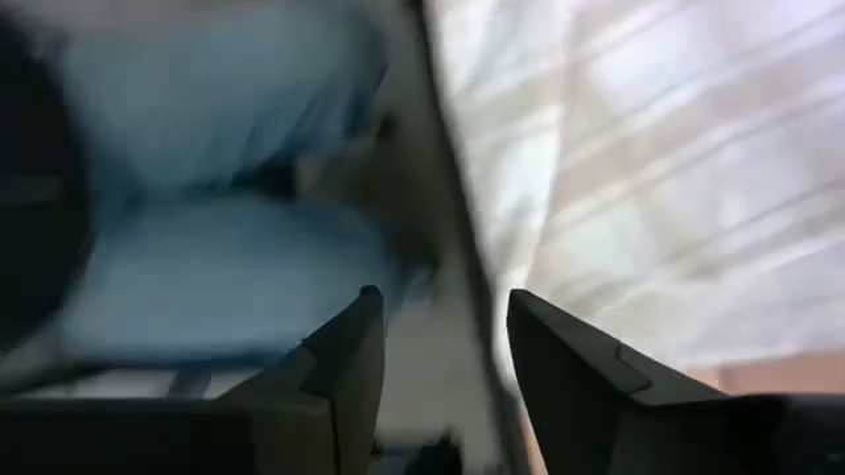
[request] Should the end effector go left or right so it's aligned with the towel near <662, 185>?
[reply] Right.
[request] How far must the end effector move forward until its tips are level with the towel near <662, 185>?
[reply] 5.3 inches.
